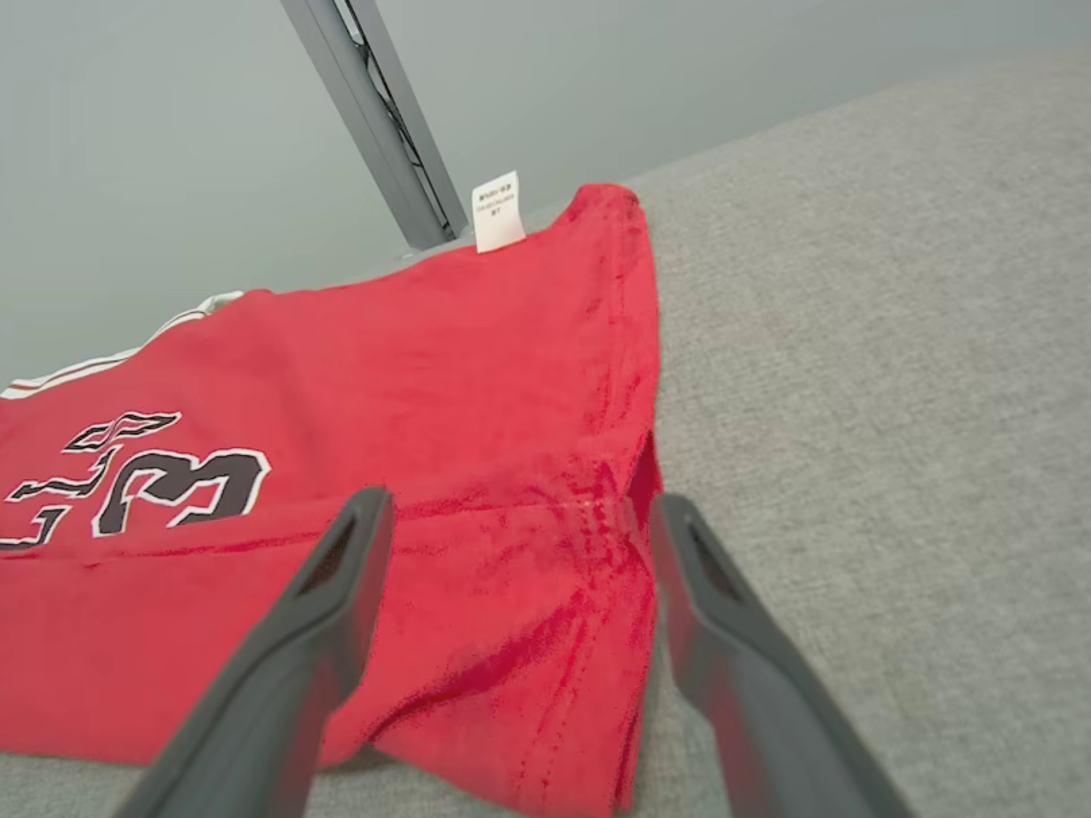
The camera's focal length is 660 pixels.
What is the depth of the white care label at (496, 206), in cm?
30.5
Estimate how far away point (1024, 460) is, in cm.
14.5
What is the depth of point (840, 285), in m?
0.205
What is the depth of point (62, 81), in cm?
52.1
